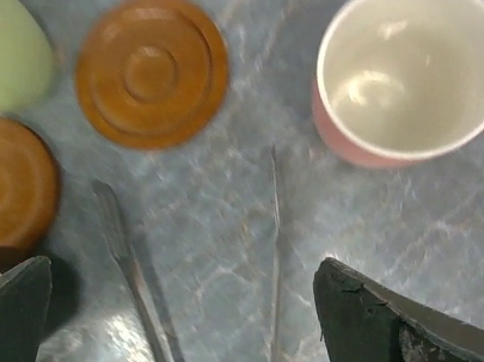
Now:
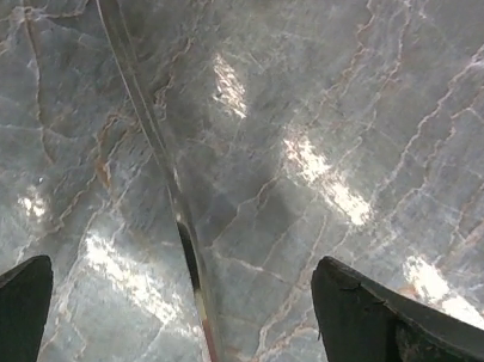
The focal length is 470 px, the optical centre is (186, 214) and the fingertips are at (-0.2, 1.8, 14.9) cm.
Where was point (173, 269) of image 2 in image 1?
[263, 289]
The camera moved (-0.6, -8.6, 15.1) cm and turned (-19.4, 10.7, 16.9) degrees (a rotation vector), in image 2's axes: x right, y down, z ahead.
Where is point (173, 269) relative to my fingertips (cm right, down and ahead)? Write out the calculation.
In image 1: (263, 289)
Lens distortion: small
Without the rotation = (263, 289) rotated by (19.4, -10.7, -16.9) degrees = (170, 118)
Disparity in y = 118 - 269 = -151 px
Pixels from centre = 118 - 214 = -96 px
Depth = (focal length * move down - pixels from centre * move ahead) / disparity = (470 * (-8.6) - (-96) * 15.1) / (-151) = (-4042 - (-1449.6)) / (-151) = -2592.4 / (-151) = 17.2 cm
Right of the camera = (x - centre x) * depth / focal length = (173 - 186) * 17.2 / 470 = -0.5 cm
Down from the camera = (y - centre y) * depth / focal length = (269 - 214) * 17.2 / 470 = 2.0 cm
Offset = (right, down, depth) - fingertips = (-0.5, 2.0, 17.2) - (-0.2, 1.8, 14.9) = (-0.3, 0.2, 2.3) cm
Between the fingers? no
